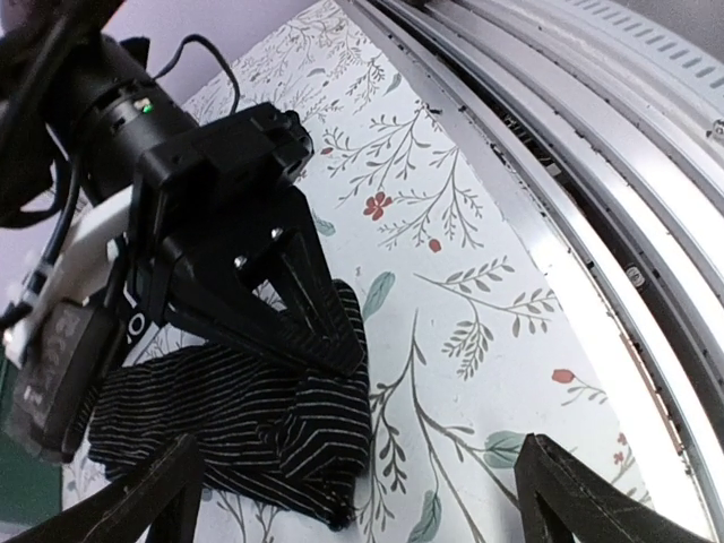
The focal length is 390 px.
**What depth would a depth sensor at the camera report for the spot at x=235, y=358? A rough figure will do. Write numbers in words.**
twenty-one centimetres

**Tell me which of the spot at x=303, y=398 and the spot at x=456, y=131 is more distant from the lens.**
the spot at x=456, y=131

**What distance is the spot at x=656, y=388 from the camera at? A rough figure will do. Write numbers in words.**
eleven centimetres

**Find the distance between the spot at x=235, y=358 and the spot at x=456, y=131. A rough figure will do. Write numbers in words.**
nineteen centimetres

